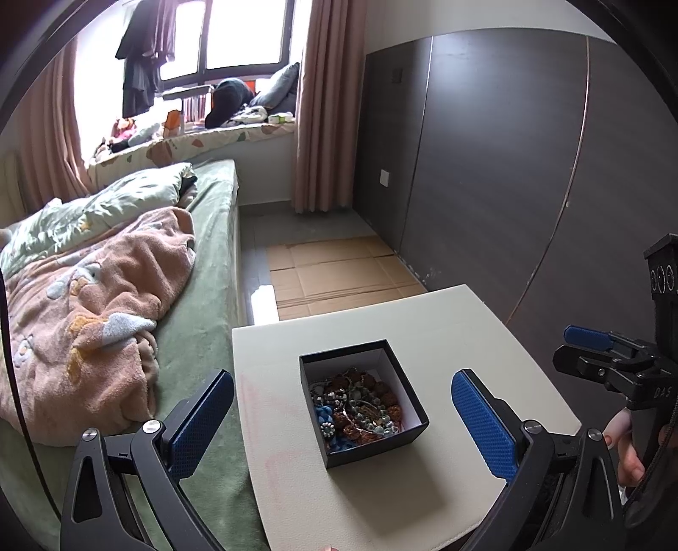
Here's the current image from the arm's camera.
nearer item, the white table at x=466, y=321 vs the dark wardrobe at x=508, y=169 - the white table
the green sheet at x=198, y=305 distance from viewpoint - 15.7 inches
direct distance the green sheet at x=198, y=305–the point at x=216, y=408 - 14.6 inches
the point at x=507, y=232 observed depth - 27.8 inches
true distance the dark wardrobe at x=508, y=169 to the white table at x=466, y=321 - 23.0 inches
